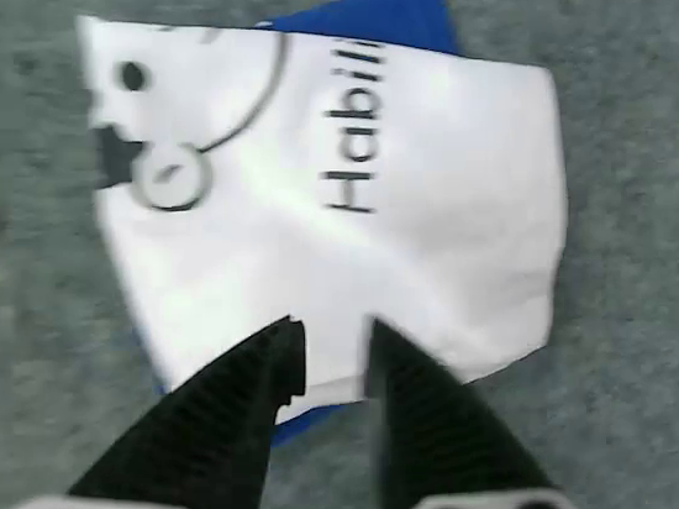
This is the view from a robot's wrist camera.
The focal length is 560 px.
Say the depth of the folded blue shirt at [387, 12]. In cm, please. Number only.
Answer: 24.4
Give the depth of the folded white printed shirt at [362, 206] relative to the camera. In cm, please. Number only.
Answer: 21.8
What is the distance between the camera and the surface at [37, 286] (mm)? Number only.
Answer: 227
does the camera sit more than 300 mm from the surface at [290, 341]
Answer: No.
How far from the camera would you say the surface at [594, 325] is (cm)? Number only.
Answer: 27.7
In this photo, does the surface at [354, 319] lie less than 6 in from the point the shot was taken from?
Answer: No.
